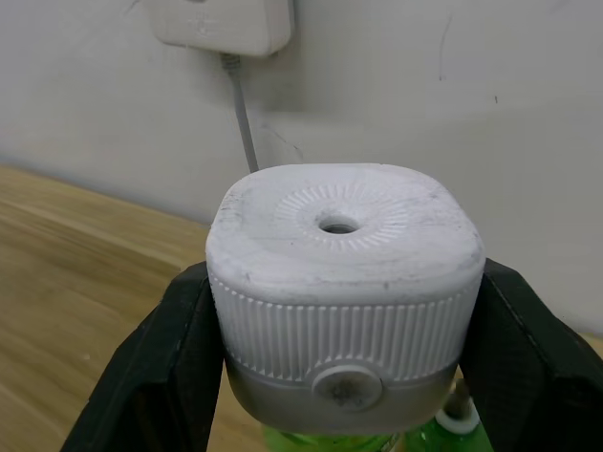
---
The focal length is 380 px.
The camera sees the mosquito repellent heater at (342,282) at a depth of 62 mm.
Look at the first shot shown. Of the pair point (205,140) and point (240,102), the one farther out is point (205,140).
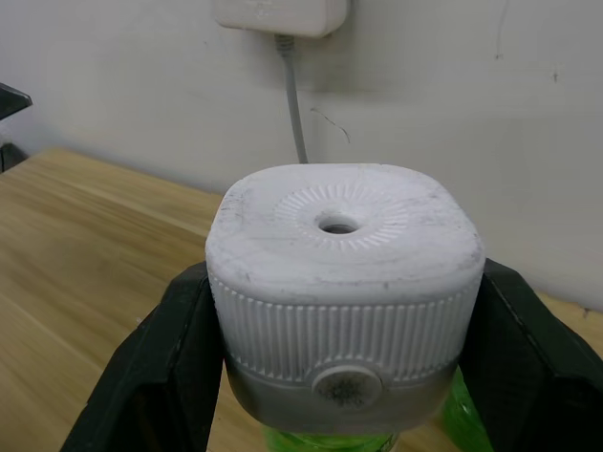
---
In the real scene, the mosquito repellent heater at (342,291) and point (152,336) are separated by 34 mm, point to point.
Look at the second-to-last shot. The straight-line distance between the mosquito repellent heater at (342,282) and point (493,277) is 37 mm.
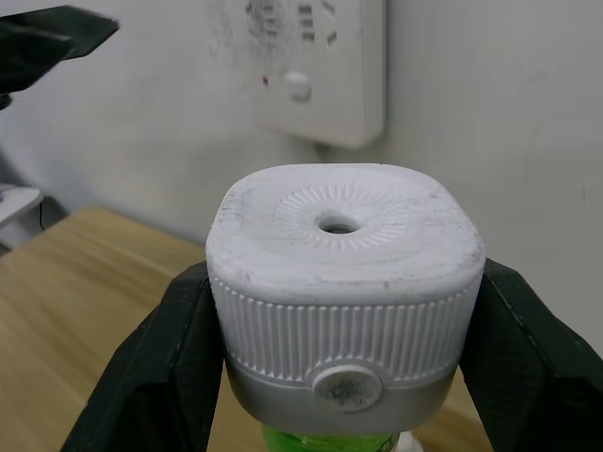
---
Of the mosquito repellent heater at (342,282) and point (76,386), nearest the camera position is the mosquito repellent heater at (342,282).
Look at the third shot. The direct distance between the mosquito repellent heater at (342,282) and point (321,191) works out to 38 mm.
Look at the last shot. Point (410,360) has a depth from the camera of 69 mm.
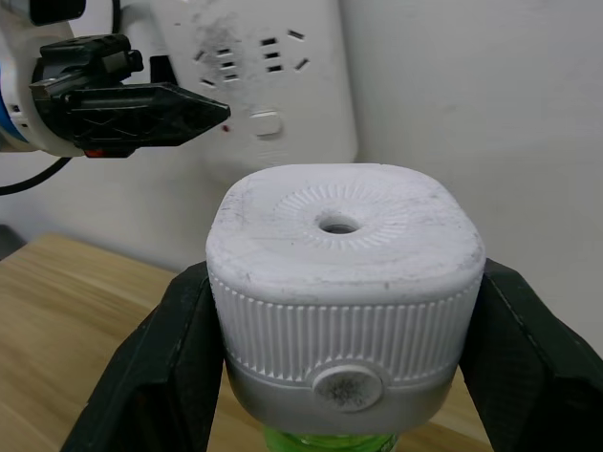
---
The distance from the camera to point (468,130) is 187 mm.
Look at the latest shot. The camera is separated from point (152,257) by 473 mm.
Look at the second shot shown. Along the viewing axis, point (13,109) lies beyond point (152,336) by 162 mm.
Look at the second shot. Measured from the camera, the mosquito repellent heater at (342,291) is 61 mm away.
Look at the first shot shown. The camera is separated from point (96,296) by 315 mm.
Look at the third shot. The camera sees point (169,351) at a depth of 62 mm.
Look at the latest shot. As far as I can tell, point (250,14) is 176 mm from the camera.
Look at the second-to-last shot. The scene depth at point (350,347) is 66 mm.
